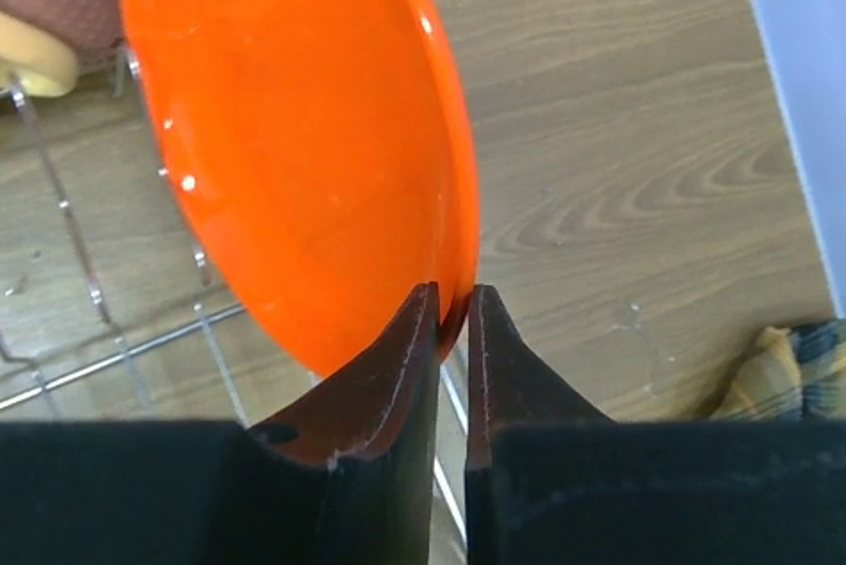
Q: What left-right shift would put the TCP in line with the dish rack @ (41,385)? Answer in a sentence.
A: Measured sideways from the fingers, the position of the dish rack @ (41,385) is 16.8 centimetres to the left.
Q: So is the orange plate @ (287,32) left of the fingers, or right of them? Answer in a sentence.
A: In this image, the orange plate sits on the gripper's left.
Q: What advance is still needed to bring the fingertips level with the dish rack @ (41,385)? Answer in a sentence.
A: The approach-axis offset between the TCP and the dish rack @ (41,385) is 4.3 centimetres.
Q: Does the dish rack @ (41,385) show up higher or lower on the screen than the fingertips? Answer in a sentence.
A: In the photo, the dish rack @ (41,385) appears lower than the fingertips.
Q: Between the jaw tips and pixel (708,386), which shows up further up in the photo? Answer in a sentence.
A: The jaw tips are further up in the photo.
